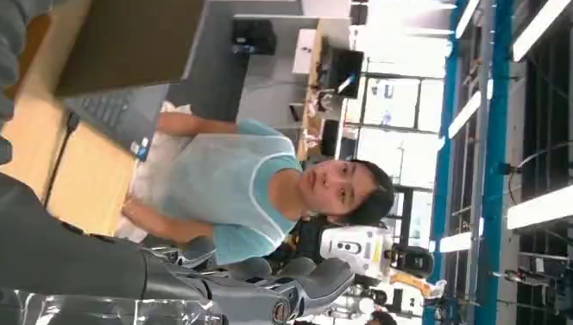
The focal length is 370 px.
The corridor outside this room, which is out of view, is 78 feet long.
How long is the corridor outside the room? The corridor is 78 feet long.
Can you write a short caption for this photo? A sideways view from a robot's wrist shows someone in a teal top and a pale vest in a bright indoor workspace.
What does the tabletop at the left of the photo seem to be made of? It seems to be made of light-coloured wood.
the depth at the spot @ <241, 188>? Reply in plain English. The range from the camera to the spot @ <241, 188> is 1001 millimetres.
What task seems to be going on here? A person seems to be facing a robot beside a table with a laptop, perhaps during a test or demonstration, though the exact task isn't clear.
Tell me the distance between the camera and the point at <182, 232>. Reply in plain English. The point at <182, 232> is at a depth of 1000 millimetres.
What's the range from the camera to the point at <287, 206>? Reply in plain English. By my estimate, the point at <287, 206> is 995 millimetres from the camera.
